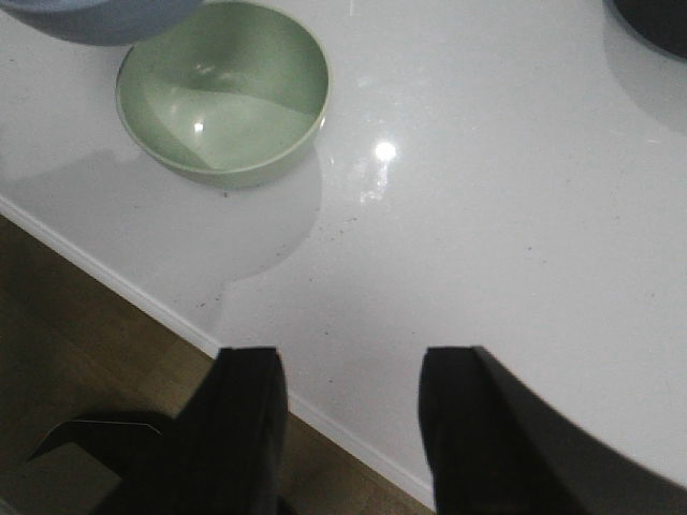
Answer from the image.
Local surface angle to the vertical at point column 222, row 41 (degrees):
31
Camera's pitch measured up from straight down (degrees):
21
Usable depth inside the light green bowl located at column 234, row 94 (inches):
1.9
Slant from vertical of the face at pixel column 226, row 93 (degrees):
79
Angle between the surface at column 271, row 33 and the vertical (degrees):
20
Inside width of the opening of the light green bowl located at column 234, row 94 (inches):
4.9
